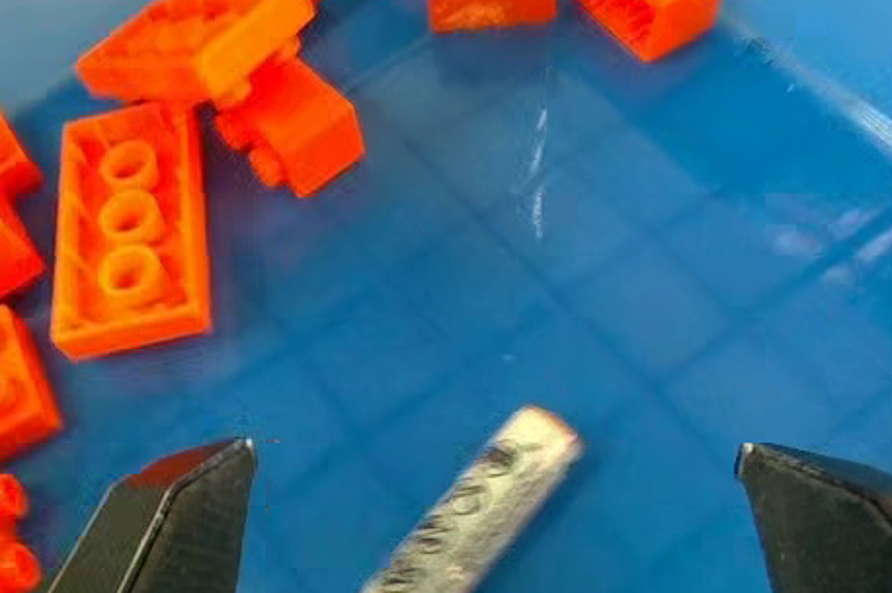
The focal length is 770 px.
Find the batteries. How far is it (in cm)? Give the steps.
Location: (469, 525)
Edge pixels: (439, 499), (502, 554)
Span in pixels = sqrt((502 - 439)**2 + (554 - 499)**2) = 84 px
Actual span ~ 1.5 cm
Distance = focal length * actual span / span in pixels = 770 * 1.5 / 84 = 13.8 cm
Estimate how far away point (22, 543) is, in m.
0.160
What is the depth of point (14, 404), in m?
0.163
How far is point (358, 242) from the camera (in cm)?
18.2
